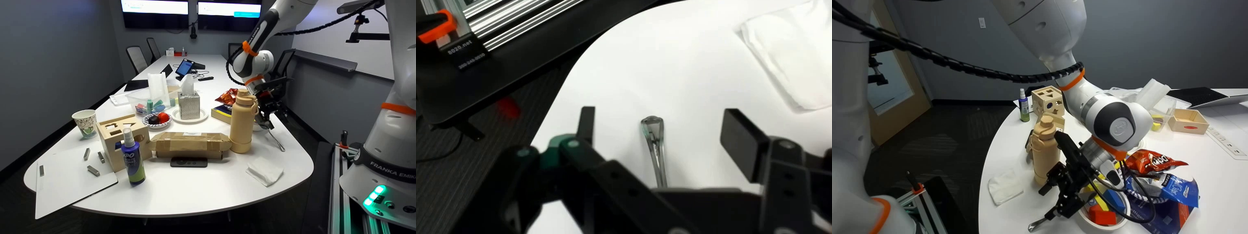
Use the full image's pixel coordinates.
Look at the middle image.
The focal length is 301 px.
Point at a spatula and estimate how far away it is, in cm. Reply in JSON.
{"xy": [657, 150], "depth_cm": 25.7}
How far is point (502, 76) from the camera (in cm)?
32.2
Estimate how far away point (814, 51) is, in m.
0.272
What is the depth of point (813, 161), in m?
0.118
